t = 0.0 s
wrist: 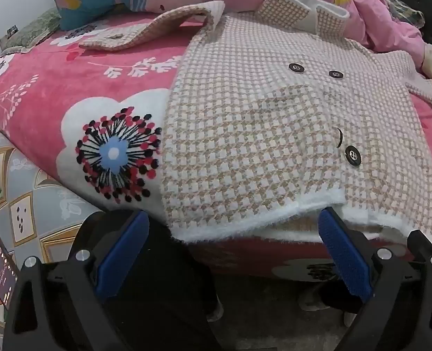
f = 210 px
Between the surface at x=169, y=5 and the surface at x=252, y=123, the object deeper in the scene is the surface at x=169, y=5.
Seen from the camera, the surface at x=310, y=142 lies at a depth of 212 millimetres.
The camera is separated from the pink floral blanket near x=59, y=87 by 307 millimetres.
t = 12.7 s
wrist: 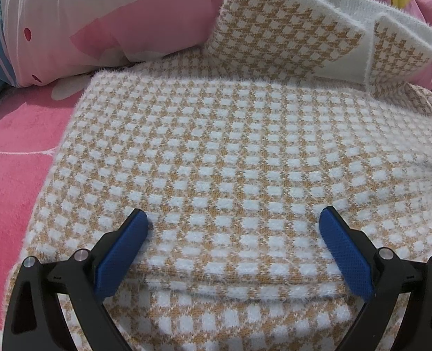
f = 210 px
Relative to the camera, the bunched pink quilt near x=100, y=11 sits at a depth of 147 millimetres.
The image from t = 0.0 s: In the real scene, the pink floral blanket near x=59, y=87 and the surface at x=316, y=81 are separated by 472 millimetres, point to point.
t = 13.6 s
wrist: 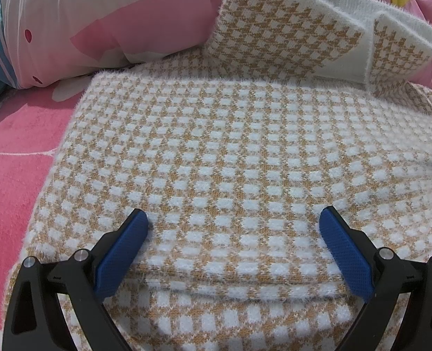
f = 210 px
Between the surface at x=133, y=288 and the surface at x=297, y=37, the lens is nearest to the surface at x=133, y=288.
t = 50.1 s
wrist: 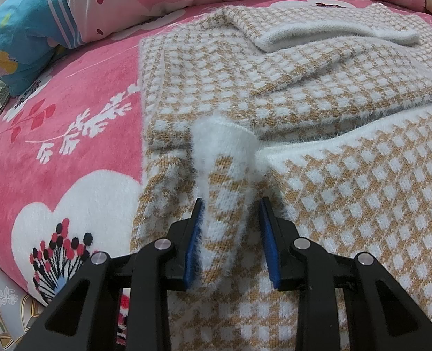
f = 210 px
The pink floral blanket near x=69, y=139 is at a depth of 211 millimetres.
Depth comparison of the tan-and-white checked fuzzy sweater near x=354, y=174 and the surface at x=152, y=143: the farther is the surface at x=152, y=143.
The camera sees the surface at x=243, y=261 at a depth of 105 millimetres.
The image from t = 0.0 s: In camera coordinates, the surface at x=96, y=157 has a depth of 248 millimetres.
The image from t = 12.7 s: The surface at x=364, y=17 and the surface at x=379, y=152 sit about 124 millimetres from each other.
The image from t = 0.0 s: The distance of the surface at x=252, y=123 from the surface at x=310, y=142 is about 71 millimetres.
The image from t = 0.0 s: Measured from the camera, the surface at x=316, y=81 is 292 millimetres away.
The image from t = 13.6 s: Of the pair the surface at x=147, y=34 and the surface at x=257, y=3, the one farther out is the surface at x=147, y=34.
